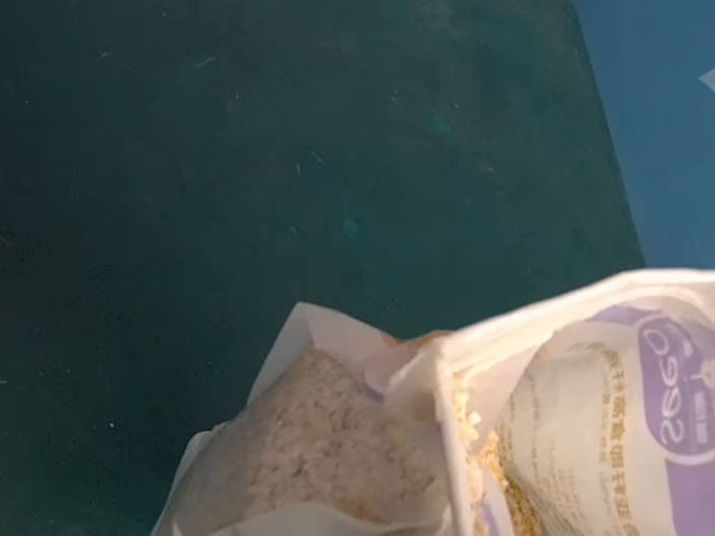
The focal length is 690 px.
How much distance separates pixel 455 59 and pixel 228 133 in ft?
0.659

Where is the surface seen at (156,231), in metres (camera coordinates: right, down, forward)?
(-0.086, -0.014, 0.349)

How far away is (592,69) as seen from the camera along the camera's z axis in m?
0.628

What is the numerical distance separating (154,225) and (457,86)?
0.246 m

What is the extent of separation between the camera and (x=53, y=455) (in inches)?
11.85

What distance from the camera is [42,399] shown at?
30.4cm

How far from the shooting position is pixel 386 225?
42.9 cm

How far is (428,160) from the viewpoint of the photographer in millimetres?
466

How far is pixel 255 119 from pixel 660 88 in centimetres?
42.1

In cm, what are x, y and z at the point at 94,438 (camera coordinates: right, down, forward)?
(-10.1, 6.6, 31.0)

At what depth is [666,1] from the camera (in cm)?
61.5

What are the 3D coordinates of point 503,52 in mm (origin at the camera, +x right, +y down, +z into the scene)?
(119, -160, 546)

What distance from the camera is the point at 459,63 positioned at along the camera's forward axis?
50.9 centimetres

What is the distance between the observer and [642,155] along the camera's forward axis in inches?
25.30

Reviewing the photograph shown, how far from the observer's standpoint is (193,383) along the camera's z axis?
0.338 m
